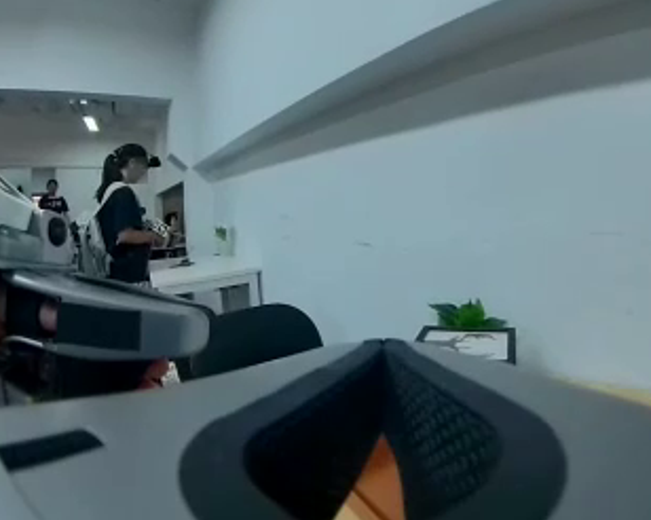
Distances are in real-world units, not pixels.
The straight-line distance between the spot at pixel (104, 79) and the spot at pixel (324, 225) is 2.7 meters.
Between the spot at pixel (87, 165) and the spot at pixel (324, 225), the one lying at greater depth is the spot at pixel (87, 165).
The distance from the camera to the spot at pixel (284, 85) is 1.1 meters.
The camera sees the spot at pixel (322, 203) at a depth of 1.3 meters.
